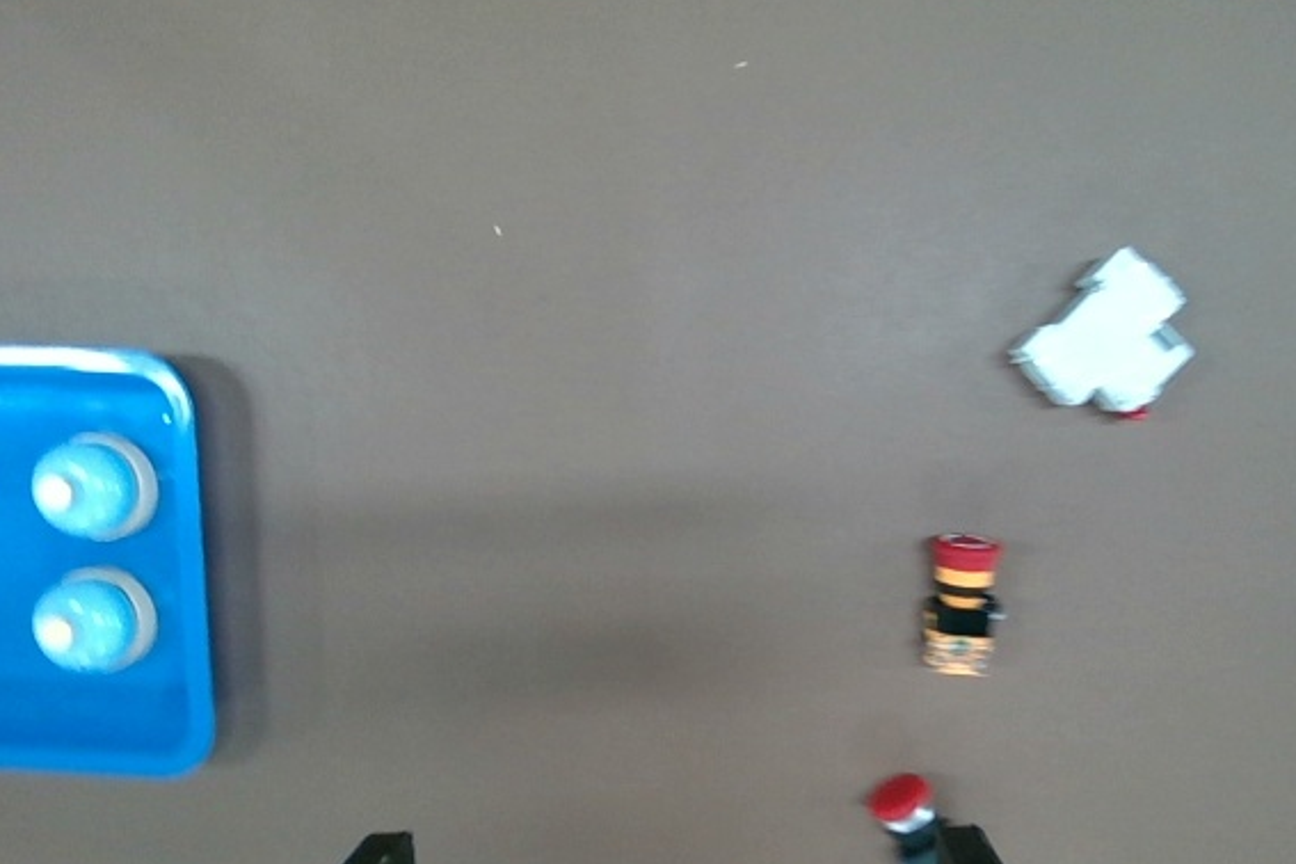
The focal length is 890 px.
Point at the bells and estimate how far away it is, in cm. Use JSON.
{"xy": [94, 488], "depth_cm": 51.8}
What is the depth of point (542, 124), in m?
0.502
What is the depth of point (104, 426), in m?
0.549
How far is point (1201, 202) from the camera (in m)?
0.478
